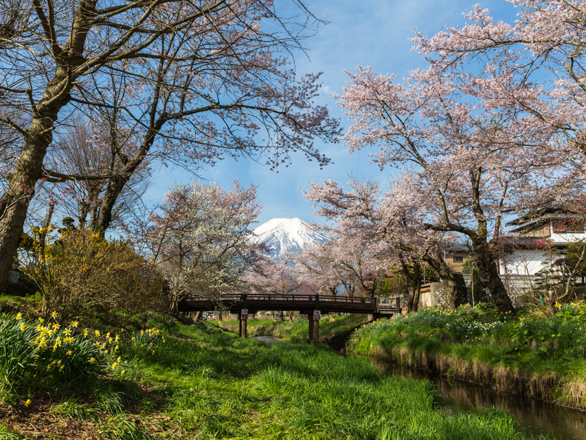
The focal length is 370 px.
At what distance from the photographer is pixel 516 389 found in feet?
32.4

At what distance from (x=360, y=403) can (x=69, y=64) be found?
24.3 ft

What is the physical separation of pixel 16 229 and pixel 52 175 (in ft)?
3.67

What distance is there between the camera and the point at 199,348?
8.45 metres

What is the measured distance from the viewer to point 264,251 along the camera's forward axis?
2790cm

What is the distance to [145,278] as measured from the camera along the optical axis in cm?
988

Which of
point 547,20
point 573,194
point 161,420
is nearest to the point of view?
point 161,420

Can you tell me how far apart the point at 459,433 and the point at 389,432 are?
3.84 feet

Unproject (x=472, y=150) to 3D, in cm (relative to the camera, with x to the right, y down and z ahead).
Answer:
(590, -229, 1224)

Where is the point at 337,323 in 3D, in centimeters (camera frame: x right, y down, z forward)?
(372, 867, 3086)

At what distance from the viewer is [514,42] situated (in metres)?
10.4

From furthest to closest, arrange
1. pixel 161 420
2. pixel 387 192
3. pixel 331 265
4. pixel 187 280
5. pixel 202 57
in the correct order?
1. pixel 331 265
2. pixel 387 192
3. pixel 187 280
4. pixel 202 57
5. pixel 161 420

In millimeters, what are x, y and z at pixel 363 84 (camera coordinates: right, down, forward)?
(2778, -5399, 14696)

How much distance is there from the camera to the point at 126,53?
5.93 m

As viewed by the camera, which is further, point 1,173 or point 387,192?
point 387,192

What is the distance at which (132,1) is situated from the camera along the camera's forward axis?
19.4 ft

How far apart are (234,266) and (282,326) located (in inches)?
637

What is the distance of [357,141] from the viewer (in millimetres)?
14657

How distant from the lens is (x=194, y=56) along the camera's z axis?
5992mm

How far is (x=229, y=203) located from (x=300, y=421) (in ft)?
74.2

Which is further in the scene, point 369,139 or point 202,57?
point 369,139

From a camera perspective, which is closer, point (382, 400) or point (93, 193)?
point (382, 400)

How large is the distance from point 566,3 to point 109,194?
12861mm
